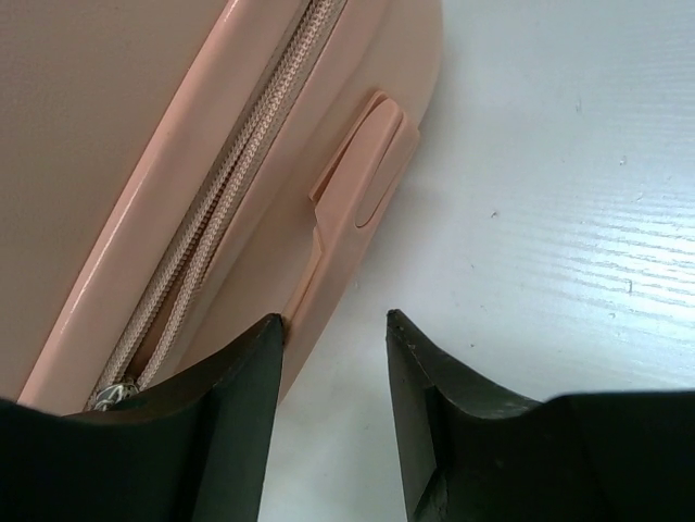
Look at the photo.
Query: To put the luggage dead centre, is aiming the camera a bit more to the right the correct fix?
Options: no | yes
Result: no
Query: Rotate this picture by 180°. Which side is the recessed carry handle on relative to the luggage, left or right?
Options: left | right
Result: left
